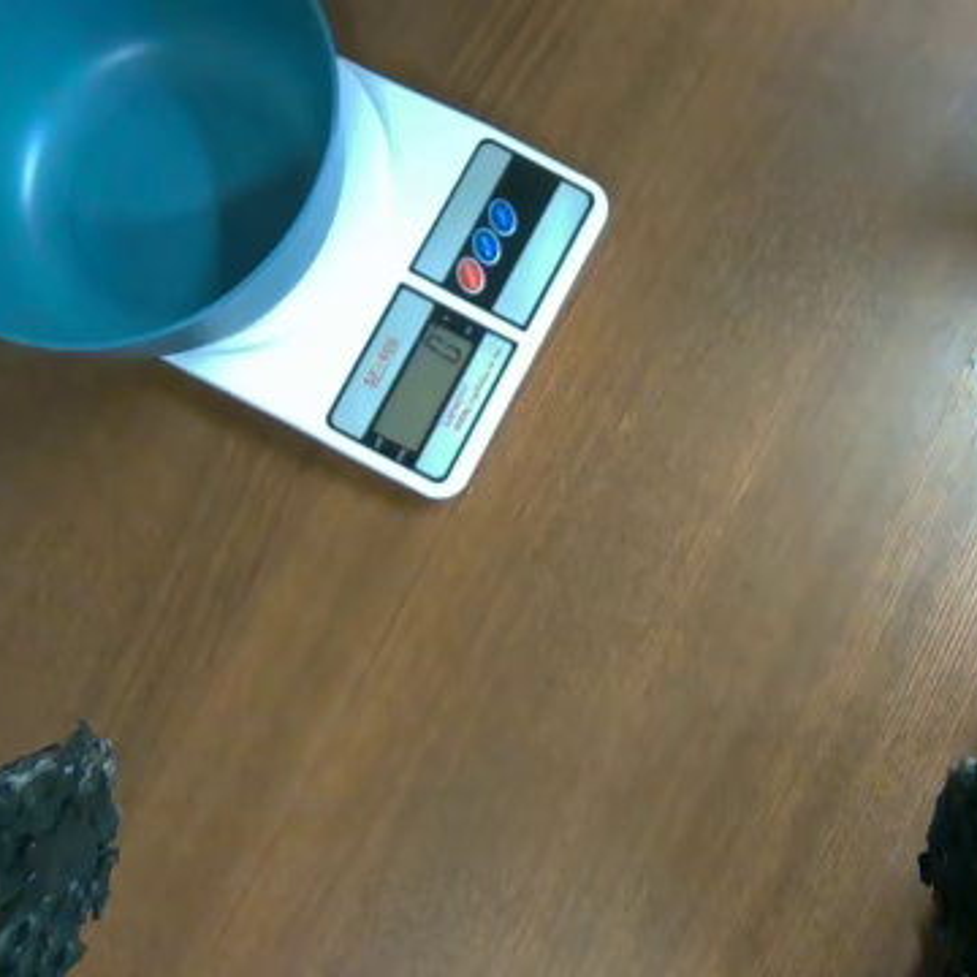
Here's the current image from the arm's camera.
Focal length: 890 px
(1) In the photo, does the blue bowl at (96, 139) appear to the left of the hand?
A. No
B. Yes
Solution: B
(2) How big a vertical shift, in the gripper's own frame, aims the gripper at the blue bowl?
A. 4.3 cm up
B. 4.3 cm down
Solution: A
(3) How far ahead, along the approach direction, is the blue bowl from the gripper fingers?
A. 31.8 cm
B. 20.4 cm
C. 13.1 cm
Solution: A
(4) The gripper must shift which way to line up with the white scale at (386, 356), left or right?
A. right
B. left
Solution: B
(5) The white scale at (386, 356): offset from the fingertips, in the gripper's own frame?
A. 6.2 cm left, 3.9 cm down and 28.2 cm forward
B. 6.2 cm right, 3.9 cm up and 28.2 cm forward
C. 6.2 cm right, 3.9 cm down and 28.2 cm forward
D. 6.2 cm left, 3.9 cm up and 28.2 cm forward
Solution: A
